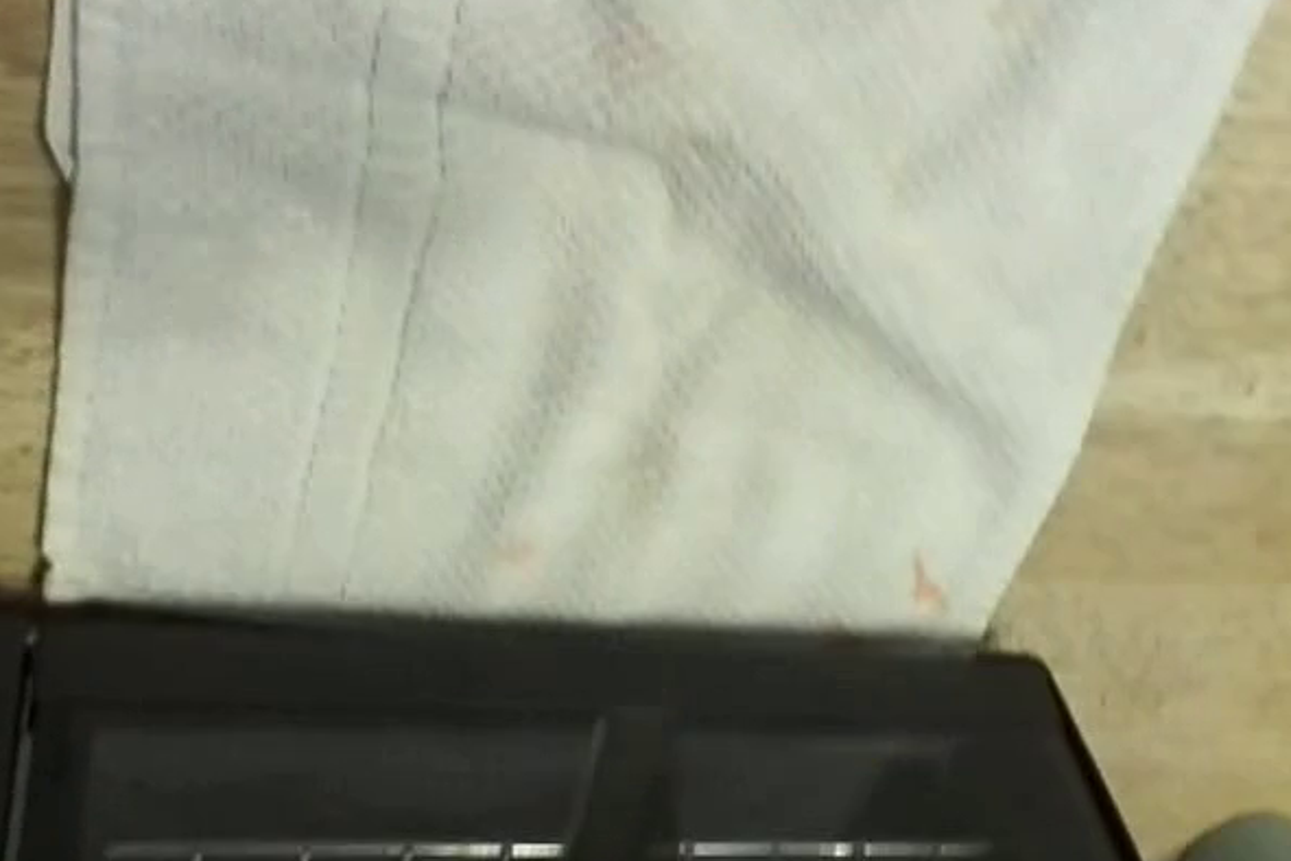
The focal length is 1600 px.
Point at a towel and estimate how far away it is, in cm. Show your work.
Position in the image: (632, 110)
Edges: (72, 200), (1173, 206)
Span in the image = sqrt((1173 - 72)^2 + (206 - 200)^2) = 1101 px
True span ≈ 27.8 cm
Depth = focal length * true span / span in the image = 1600 * 27.8 / 1101 = 40.4 cm
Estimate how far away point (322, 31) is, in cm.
35.3
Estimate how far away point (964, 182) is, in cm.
42.0
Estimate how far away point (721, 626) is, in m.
0.49
